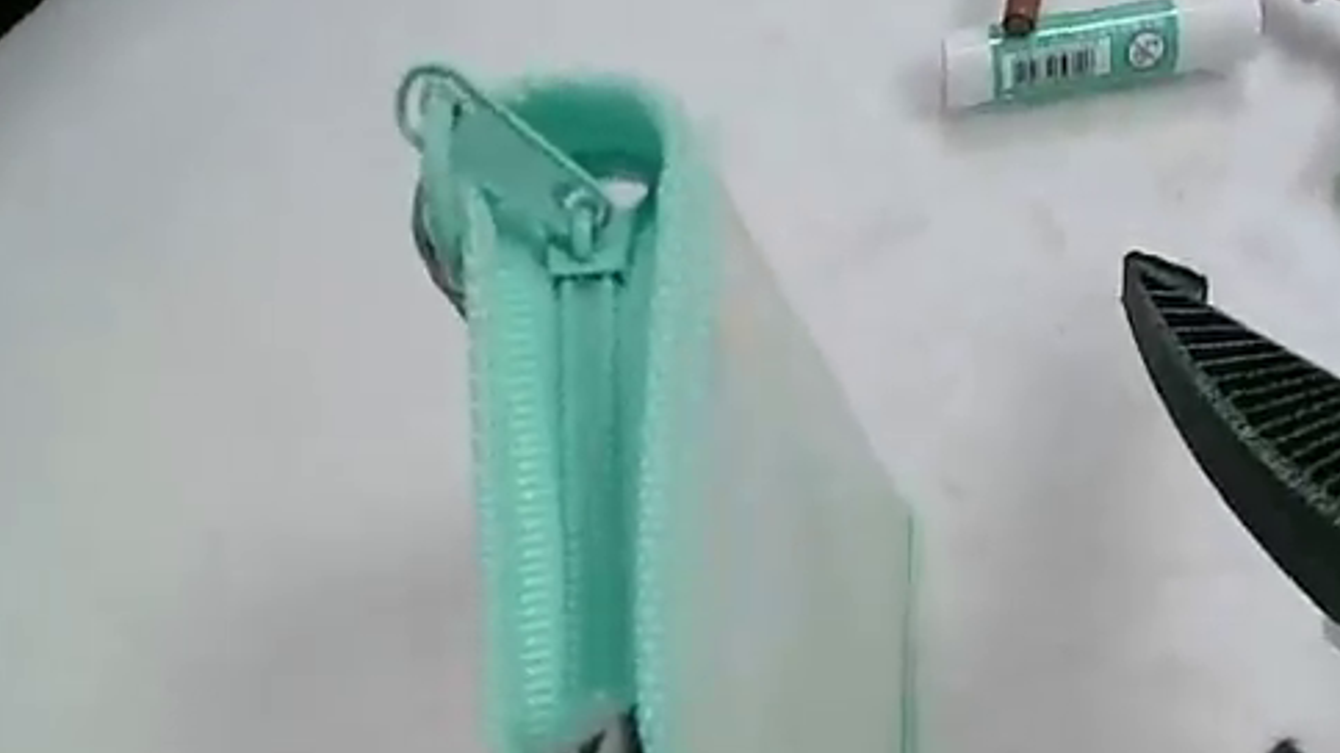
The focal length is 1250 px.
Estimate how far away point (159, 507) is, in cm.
39.6
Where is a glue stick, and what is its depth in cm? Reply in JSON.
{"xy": [1136, 42], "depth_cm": 35.4}
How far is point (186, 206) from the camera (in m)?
0.425
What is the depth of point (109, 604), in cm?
39.1
